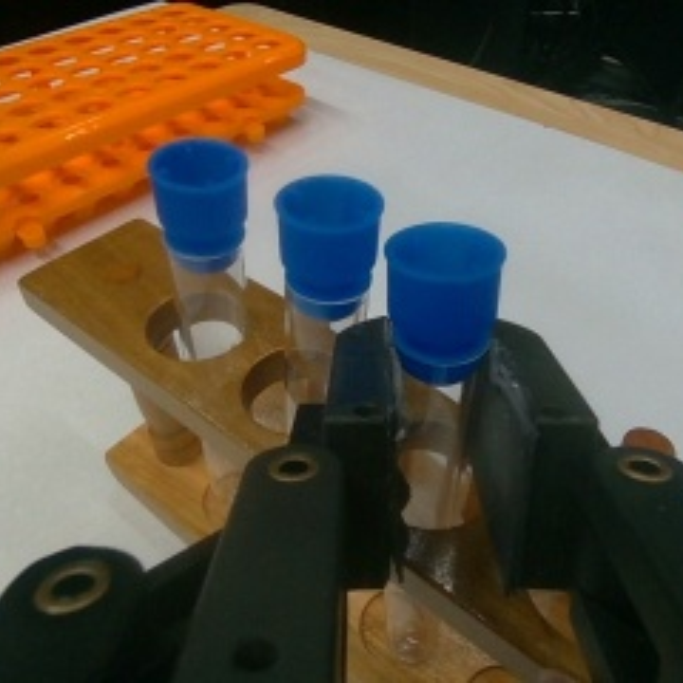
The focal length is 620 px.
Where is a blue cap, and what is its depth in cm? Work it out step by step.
Location: (445, 257)
Edge pixels: (445, 223), (445, 382)
Apparent size = 382 − 223 = 159 px
True size ≈ 2.0 cm
Distance = focal length × true size / apparent size = 620 × 2.0 / 159 = 7.8 cm
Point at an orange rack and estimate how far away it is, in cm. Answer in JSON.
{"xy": [32, 123], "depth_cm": 28.5}
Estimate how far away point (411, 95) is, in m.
0.419
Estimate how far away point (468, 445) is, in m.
0.086
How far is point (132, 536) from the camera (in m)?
0.190
